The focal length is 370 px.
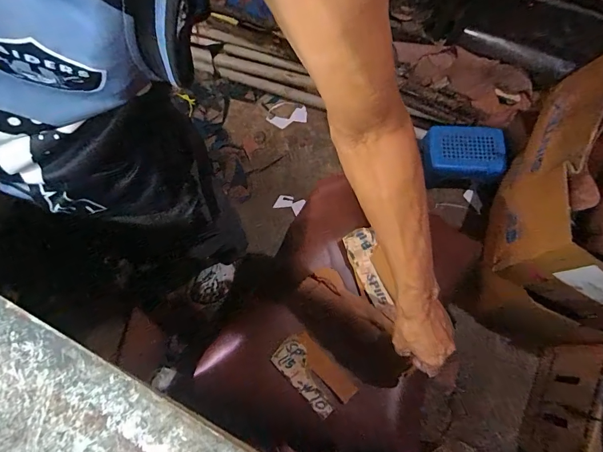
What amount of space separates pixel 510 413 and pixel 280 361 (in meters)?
0.898

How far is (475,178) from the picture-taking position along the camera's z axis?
131.8 centimetres

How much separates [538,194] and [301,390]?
2.538 feet

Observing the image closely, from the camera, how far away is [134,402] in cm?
33.1

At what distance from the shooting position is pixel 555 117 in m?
1.008

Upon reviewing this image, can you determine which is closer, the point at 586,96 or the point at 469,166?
the point at 586,96

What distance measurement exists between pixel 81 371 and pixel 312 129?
122.3 centimetres

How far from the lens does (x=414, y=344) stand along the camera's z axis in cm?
46.0

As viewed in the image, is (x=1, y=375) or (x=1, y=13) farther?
(x=1, y=375)

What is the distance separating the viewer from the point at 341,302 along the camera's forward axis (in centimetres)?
61.6

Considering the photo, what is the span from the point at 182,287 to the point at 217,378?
0.962 ft

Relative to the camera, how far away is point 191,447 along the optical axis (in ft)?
1.051

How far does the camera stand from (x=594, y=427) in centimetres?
90.1

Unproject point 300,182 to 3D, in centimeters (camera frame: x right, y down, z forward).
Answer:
(-0.3, -16.0, 136.8)

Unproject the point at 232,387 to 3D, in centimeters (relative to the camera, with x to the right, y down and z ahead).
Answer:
(-19.7, 46.4, 105.5)

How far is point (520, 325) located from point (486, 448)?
1.256 feet

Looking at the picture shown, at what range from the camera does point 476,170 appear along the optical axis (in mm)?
1316

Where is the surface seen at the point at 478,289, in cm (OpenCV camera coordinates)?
(61.4, 21.8, 127.6)

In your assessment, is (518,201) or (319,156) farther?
(319,156)

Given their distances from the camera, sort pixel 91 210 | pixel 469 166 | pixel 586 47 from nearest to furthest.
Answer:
pixel 91 210, pixel 586 47, pixel 469 166

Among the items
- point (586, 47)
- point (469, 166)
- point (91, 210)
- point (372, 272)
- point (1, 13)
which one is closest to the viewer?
point (1, 13)

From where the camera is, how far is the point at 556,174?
2.986ft

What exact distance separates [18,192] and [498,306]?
129.0cm
